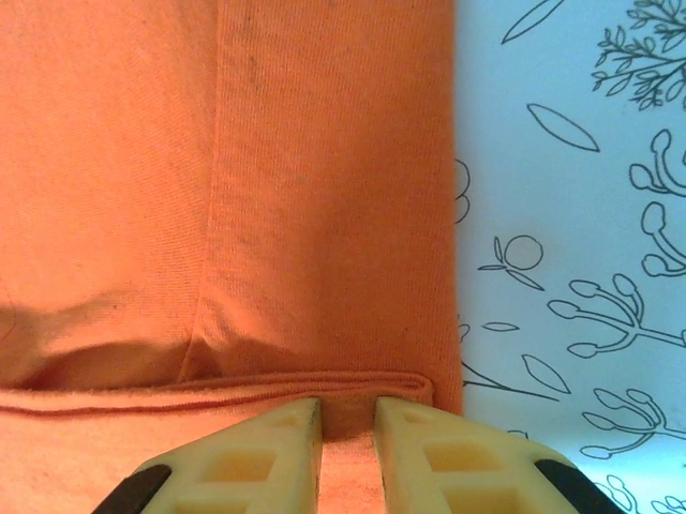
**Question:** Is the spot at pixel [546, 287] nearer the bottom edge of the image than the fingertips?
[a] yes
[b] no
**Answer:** b

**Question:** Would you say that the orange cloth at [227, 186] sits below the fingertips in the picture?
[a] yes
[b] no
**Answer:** b

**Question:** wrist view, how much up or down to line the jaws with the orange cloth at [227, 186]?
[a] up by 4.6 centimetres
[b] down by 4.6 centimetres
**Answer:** a

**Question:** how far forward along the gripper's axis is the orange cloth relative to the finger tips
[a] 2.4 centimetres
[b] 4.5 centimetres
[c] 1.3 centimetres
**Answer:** a

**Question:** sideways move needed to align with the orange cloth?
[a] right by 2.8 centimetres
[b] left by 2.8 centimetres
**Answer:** b

